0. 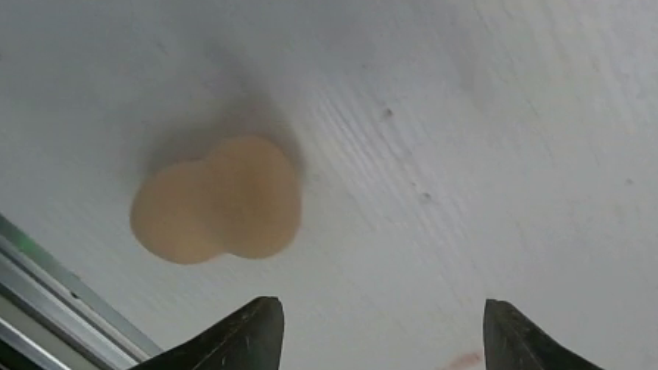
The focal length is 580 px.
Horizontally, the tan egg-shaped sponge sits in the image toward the left.
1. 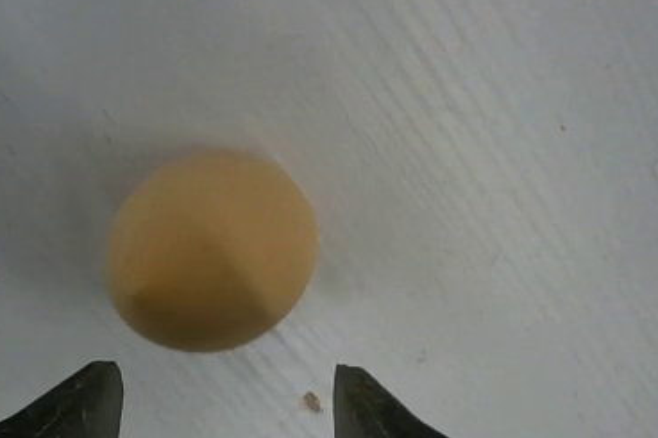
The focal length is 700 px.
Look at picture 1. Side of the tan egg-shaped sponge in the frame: left.
